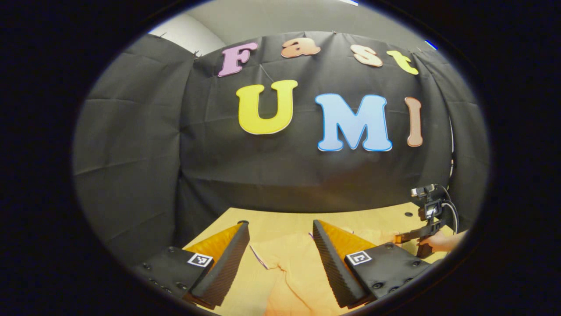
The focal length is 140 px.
Measured in 3D, the distance from the spot at pixel (x=295, y=165) to the spot at pixel (x=387, y=152) is 0.527 m.
Measured in 3D, the distance from the spot at pixel (x=347, y=63) to the spot at pixel (x=324, y=118) is 0.503 m.
Measured in 3D, the distance from the spot at pixel (x=384, y=111) to the spot at pixel (x=336, y=102) is 0.297 m.
The camera is separated from the spot at pixel (x=295, y=165) by 0.704 m.
